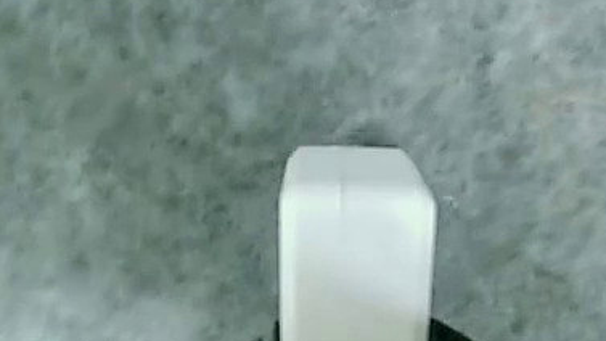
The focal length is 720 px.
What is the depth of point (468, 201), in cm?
13.2
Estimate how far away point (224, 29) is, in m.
0.12
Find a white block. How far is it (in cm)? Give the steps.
Pixel: (359, 288)
Opposite edges: (280, 325), (426, 325)
Apparent size = 426 − 280 = 146 px
Physical size ≈ 2.2 cm
Distance from the camera = focal length × physical size / apparent size = 720 × 2.2 / 146 = 10.8 cm
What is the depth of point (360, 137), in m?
0.13
